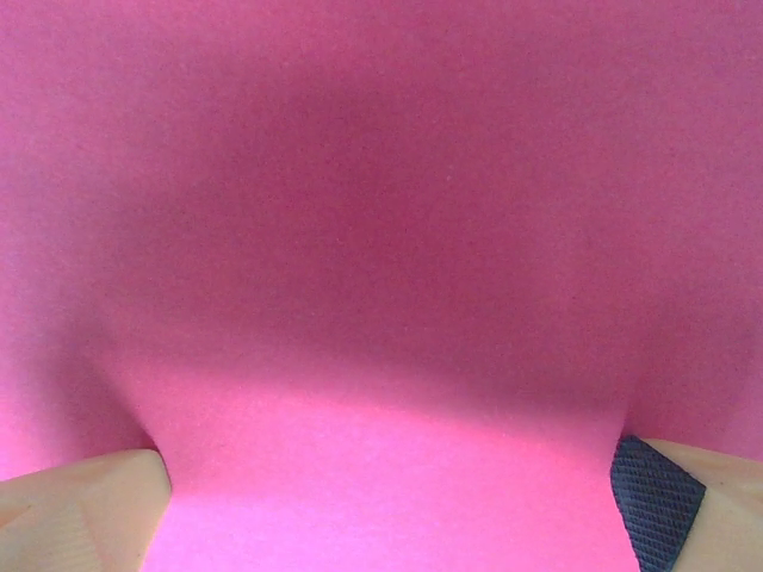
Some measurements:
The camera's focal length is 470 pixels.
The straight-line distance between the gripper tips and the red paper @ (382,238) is 4.8 cm.
